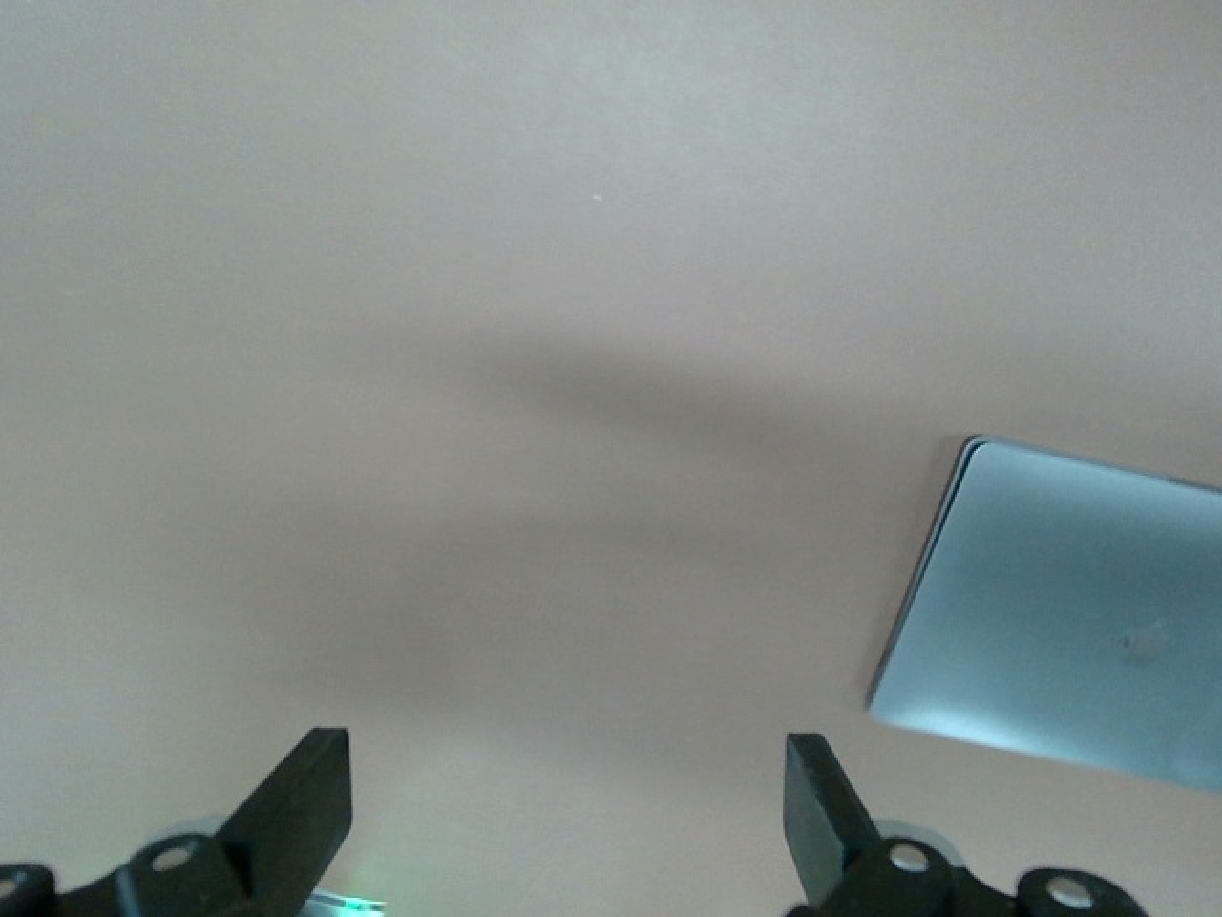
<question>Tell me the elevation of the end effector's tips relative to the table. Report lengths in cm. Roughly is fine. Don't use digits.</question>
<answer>thirty-one centimetres</answer>
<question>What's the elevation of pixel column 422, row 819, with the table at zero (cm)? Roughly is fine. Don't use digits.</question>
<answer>zero centimetres</answer>
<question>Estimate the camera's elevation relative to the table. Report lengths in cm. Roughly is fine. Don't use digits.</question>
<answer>forty-four centimetres</answer>
